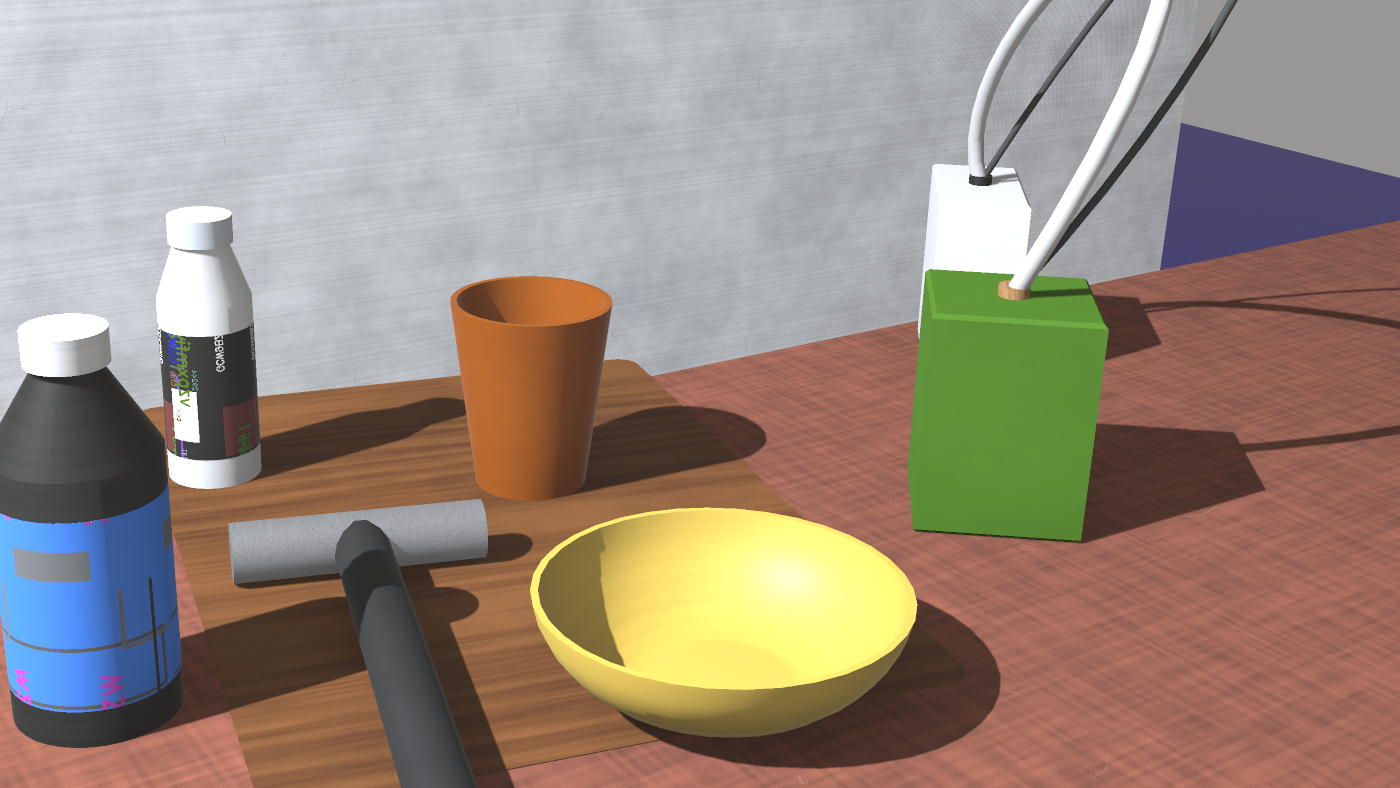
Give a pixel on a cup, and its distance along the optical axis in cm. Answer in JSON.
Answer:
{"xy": [530, 380], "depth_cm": 81.5}

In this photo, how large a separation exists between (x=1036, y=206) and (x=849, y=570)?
3.384ft

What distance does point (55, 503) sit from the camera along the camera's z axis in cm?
59.8

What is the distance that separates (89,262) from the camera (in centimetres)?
115.7

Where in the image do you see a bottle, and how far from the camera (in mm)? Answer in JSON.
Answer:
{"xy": [85, 547], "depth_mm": 606}

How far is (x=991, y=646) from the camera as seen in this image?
28.77 inches

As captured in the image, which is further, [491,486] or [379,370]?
[379,370]

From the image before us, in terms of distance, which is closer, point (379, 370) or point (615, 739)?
point (615, 739)

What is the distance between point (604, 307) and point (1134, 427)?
1.069 feet

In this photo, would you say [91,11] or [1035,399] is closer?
[1035,399]

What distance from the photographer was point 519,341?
805mm

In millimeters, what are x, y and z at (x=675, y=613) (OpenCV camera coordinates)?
(-10, 92, 727)

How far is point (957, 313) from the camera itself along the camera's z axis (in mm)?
794

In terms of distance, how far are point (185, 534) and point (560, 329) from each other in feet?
0.643

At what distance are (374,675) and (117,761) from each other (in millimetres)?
95

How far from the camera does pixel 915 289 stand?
5.322ft

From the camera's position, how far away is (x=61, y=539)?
0.602 m

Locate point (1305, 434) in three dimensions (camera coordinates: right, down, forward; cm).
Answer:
(33.9, 2.3, 97.1)

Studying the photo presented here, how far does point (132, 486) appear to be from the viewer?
0.610 meters
